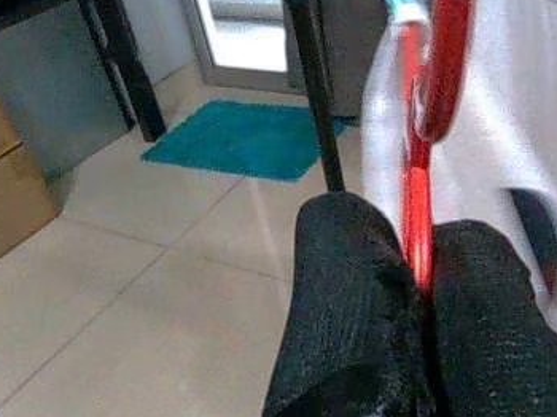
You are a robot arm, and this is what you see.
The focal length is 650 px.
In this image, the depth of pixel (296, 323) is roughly 7.3 cm.
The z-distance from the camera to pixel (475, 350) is 6.4 cm.
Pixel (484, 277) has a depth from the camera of 7.4 cm.
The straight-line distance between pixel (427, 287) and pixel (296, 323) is 1.6 cm.
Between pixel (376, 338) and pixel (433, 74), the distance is 3.0 cm.
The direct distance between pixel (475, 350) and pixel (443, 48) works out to 3.3 cm.
